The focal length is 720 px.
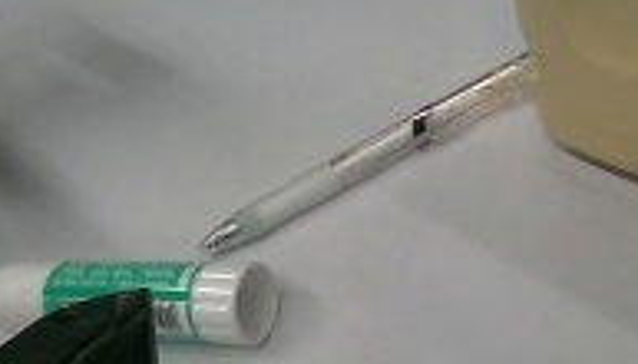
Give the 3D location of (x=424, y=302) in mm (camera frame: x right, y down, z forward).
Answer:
(32, 36, 209)

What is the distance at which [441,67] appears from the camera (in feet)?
0.940

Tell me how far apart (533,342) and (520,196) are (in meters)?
0.055

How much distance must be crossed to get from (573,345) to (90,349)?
139 millimetres

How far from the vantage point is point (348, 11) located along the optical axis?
1.123 feet

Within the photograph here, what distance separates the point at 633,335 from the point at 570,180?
0.061m

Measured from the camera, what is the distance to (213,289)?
8.37 inches

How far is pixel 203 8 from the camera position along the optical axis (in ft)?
1.306

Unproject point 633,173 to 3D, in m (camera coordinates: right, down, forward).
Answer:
(0.097, -0.003, 0.212)

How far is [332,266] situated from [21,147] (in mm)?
197

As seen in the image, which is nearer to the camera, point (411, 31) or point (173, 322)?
point (173, 322)

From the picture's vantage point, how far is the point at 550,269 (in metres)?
0.199

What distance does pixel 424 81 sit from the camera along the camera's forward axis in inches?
11.22

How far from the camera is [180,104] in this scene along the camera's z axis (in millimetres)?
339

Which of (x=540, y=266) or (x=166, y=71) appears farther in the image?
(x=166, y=71)

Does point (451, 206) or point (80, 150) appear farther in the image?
point (80, 150)

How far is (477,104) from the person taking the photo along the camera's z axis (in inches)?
10.10

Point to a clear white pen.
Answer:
(368,163)
